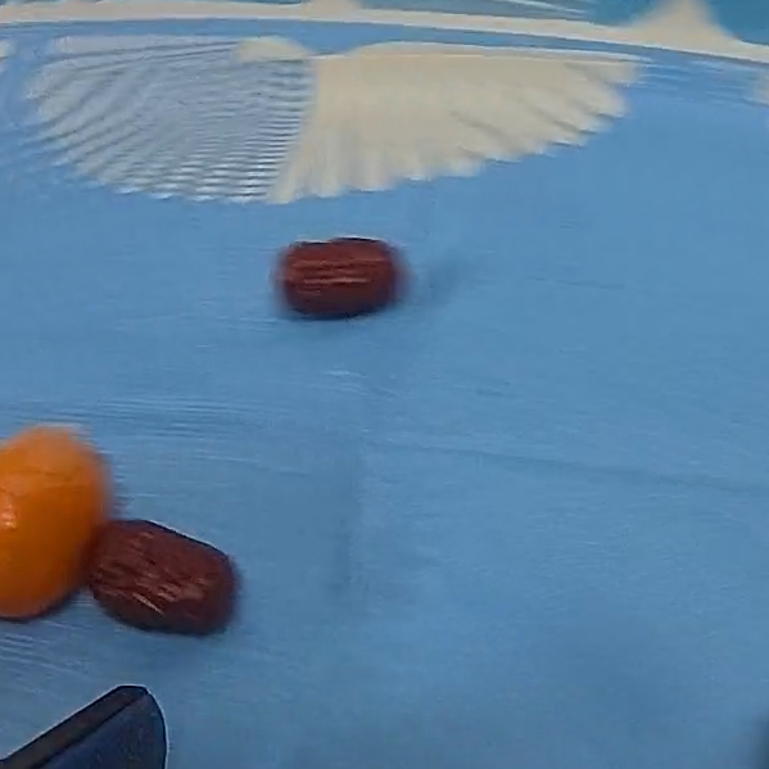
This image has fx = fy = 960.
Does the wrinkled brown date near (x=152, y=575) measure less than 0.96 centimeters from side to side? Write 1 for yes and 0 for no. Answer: 0
